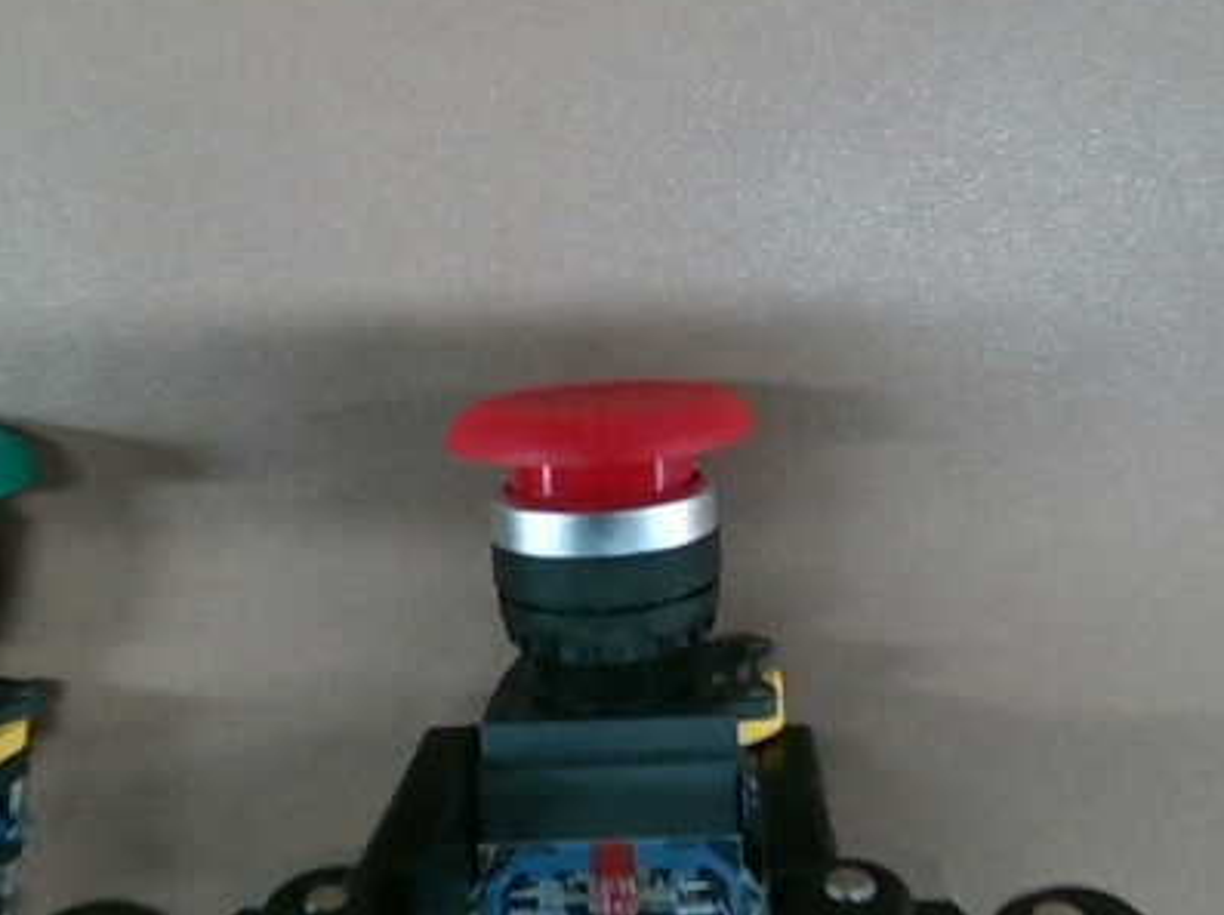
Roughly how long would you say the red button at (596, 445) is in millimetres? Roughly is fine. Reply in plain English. 37 millimeters, roughly.
